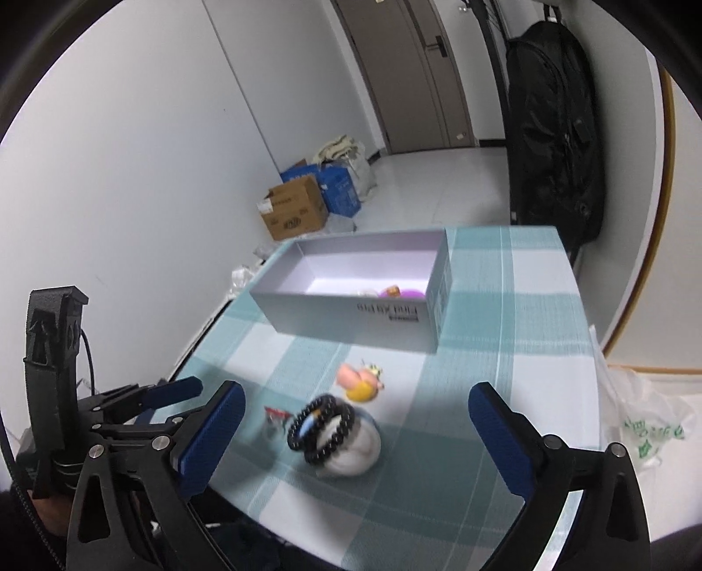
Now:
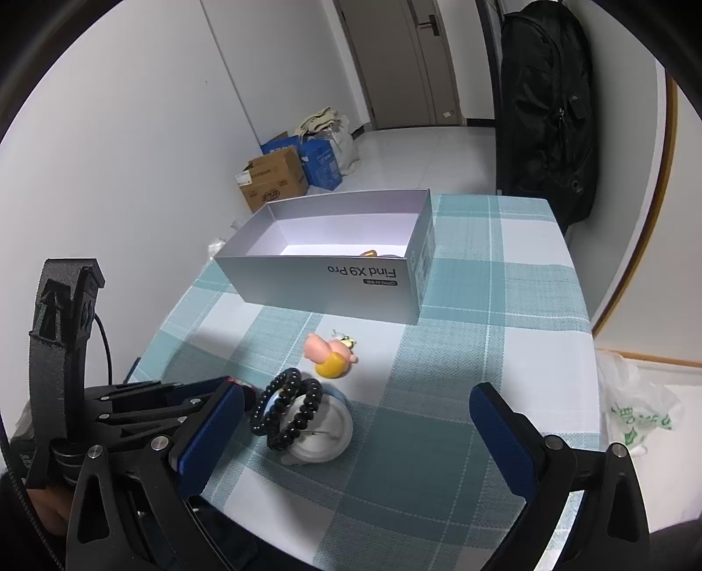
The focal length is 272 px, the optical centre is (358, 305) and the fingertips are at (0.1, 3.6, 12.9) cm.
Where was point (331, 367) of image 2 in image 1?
[360, 393]
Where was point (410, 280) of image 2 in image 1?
[430, 316]
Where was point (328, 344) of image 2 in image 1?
[358, 372]
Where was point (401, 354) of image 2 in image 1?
[422, 380]
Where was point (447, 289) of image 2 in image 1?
[463, 320]
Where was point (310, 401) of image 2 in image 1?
[345, 422]
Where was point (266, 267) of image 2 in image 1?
[299, 302]
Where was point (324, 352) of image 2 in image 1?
[355, 379]
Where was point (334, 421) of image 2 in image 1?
[364, 439]
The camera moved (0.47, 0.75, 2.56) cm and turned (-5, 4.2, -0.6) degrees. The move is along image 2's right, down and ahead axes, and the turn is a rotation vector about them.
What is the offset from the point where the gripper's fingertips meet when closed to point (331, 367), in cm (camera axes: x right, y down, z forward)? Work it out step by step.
In image 1: (360, 393)
Lens distortion: small
Corrected for the turn = (360, 393) rotated by (5, -4.2, 0.6) degrees = (339, 368)
Disparity in x = 339 − 331 = 8 px, too small to triangulate
Depth ≈ 17.2 cm
Right of the camera = (x − centre x) × depth ÷ focal length = (331 − 358) × 17.2 ÷ 272 = -1.7 cm
Down from the camera = (y − centre y) × depth ÷ focal length = (367 − 305) × 17.2 ÷ 272 = 3.9 cm
From the fingertips = (right, down, depth) − fingertips = (-1.7, 3.9, 17.2) − (0.1, 3.6, 12.9) = (-1.8, 0.3, 4.3) cm
Is that point where the fingertips would close? no
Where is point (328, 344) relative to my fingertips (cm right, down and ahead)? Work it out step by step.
In image 1: (358, 372)
Lens distortion: small
Corrected for the turn = (358, 372) rotated by (5, -4.2, 0.6) degrees = (338, 347)
Disparity in x = 338 − 328 = 10 px
Pixels from centre = 338 − 358 = -20 px
Depth = (focal length × move right − pixels from centre × move ahead) ÷ disparity = (272 × 0.47 − (-20) × 2.56) ÷ 10 = (127.84 − (-51.2)) ÷ 10 = 179.04 ÷ 10 = 17.9 cm
Right of the camera = (x − centre x) × depth ÷ focal length = (328 − 358) × 17.9 ÷ 272 = -2.0 cm
Down from the camera = (y − centre y) × depth ÷ focal length = (344 − 305) × 17.9 ÷ 272 = 2.6 cm
From the fingertips = (right, down, depth) − fingertips = (-2.0, 2.6, 17.9) − (0.1, 3.6, 12.9) = (-2.1, -1.0, 5.0) cm
Is that point where the fingertips would close? no
